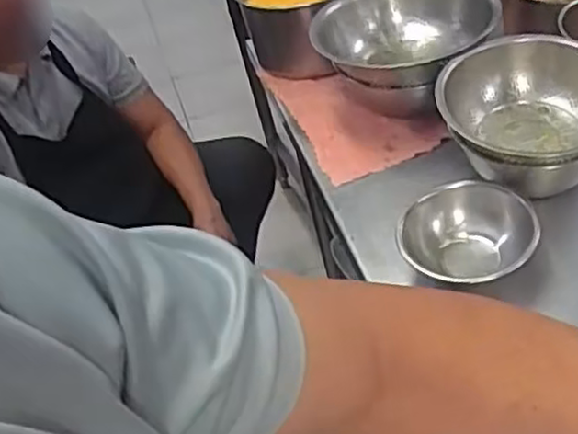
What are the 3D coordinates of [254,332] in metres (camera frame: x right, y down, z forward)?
(-0.012, 0.048, 0.305)

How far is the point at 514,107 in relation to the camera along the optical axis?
84.7 centimetres

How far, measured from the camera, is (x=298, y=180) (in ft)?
6.743

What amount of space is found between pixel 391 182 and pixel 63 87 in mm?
753

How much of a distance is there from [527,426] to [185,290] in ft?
0.657

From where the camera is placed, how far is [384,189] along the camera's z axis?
0.864m

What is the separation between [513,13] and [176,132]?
739 mm

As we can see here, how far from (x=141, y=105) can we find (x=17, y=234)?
1.246 m

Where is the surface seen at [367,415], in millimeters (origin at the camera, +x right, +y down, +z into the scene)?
(44, 108, 382)

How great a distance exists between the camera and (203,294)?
0.304m

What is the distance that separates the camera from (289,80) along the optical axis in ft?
3.561

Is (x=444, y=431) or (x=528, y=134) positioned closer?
(x=444, y=431)

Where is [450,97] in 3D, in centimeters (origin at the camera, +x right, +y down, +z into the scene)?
(19.6, -14.6, 82.4)

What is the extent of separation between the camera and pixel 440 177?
815mm

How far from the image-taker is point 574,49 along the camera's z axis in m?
0.799

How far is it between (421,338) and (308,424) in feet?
0.251

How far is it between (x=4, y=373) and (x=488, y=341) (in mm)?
233

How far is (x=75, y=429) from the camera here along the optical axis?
0.778ft

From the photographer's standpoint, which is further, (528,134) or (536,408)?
(528,134)

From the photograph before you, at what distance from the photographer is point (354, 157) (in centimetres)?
93.4
